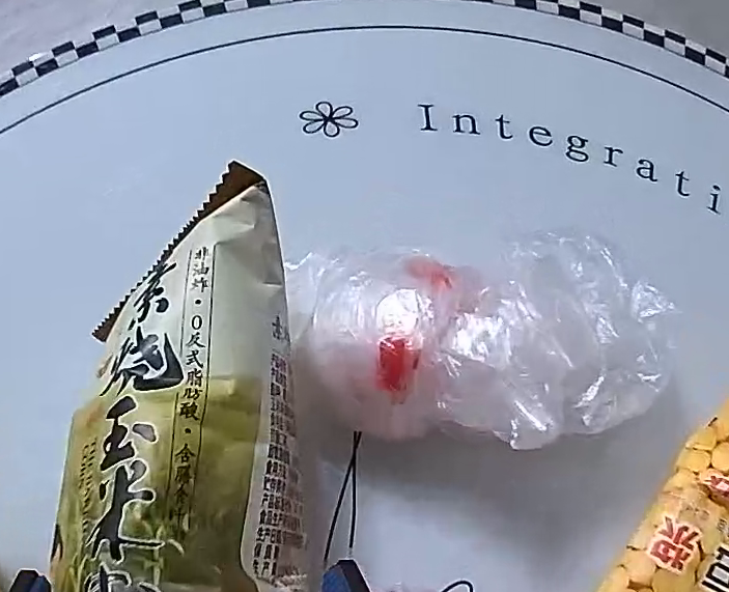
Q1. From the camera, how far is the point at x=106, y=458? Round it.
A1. Somewhere near 4 in.

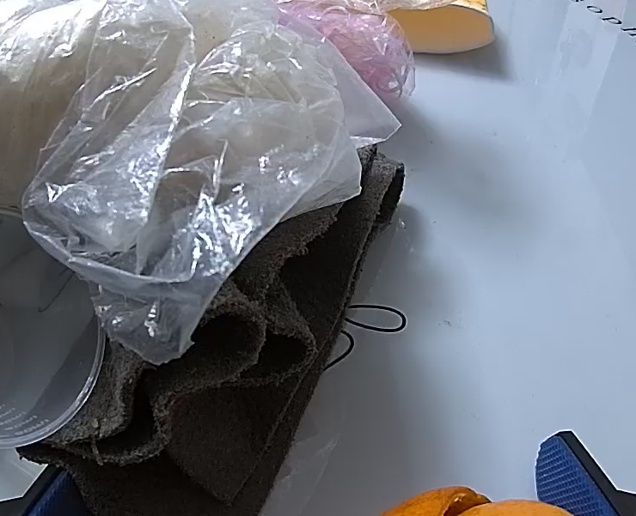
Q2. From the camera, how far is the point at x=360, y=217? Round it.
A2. Somewhere near 5 in.

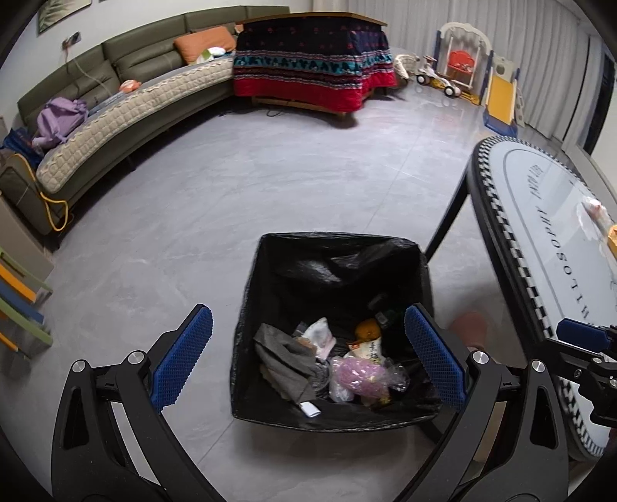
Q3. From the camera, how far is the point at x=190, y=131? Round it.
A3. Somewhere near 52 in.

